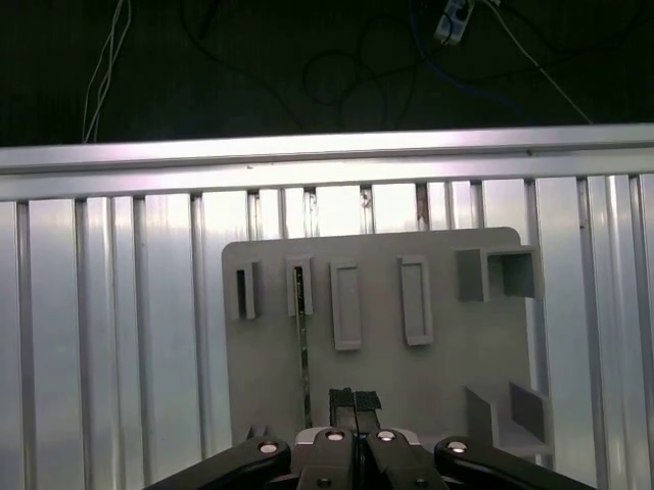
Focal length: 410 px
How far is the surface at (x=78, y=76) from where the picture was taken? Around 111.6 cm.
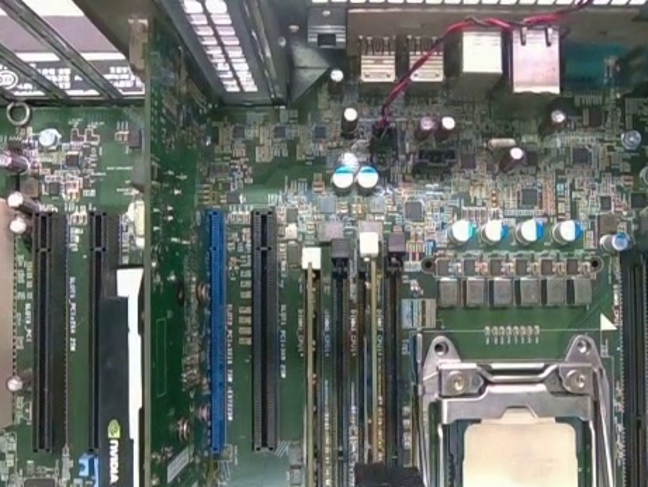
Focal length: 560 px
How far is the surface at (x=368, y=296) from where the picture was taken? Around 21.3 cm.
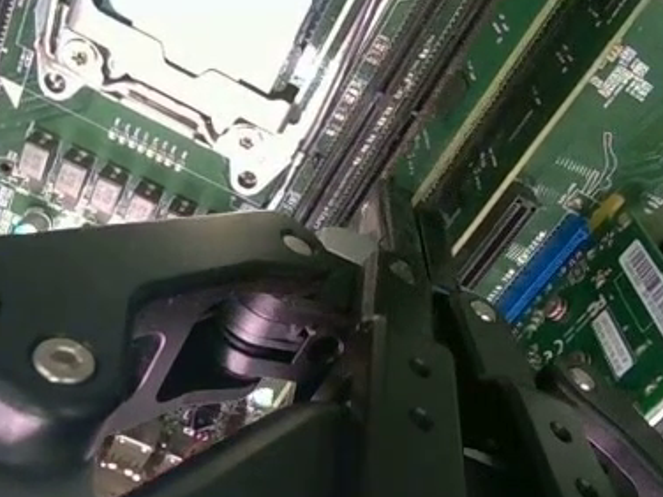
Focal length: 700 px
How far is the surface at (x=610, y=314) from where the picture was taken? Around 16.3 cm.
